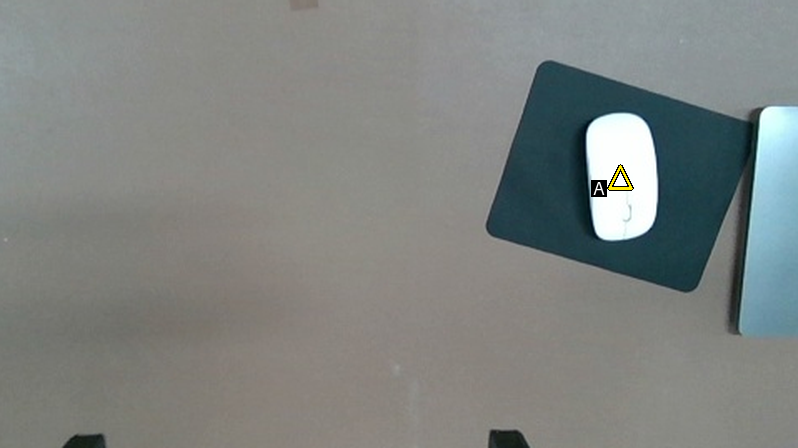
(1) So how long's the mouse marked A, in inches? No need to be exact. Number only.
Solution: 4
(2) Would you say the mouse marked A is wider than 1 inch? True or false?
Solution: true
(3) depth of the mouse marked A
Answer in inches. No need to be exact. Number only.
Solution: 22
